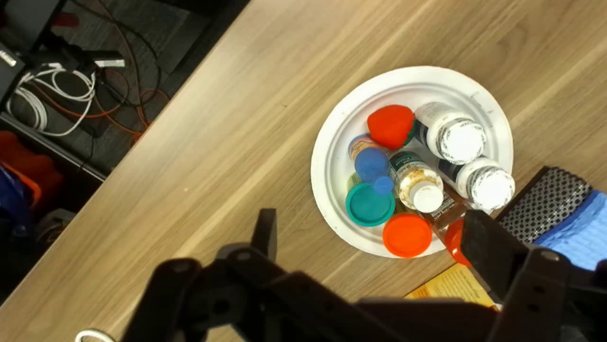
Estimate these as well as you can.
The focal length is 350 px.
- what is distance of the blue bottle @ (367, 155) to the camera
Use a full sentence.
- The estimated depth of the blue bottle @ (367, 155) from the camera is 13 inches.
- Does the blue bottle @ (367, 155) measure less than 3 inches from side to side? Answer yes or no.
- yes
